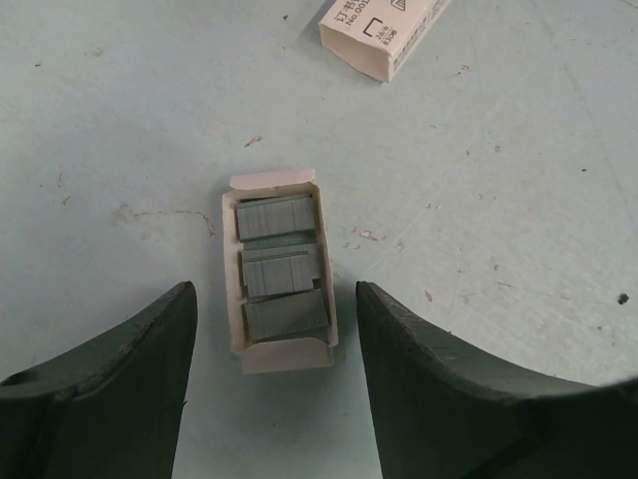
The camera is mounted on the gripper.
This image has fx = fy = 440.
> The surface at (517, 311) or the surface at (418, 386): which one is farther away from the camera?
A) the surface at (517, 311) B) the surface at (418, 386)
A) the surface at (517, 311)
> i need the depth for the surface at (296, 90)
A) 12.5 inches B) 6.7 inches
B) 6.7 inches
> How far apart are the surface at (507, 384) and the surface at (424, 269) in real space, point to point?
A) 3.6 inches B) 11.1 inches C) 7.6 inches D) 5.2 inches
A) 3.6 inches
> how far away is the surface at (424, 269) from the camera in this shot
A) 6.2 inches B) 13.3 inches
A) 6.2 inches
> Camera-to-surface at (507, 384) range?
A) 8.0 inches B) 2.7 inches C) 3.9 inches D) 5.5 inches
B) 2.7 inches
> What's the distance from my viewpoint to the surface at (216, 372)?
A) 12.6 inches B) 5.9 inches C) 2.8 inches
B) 5.9 inches
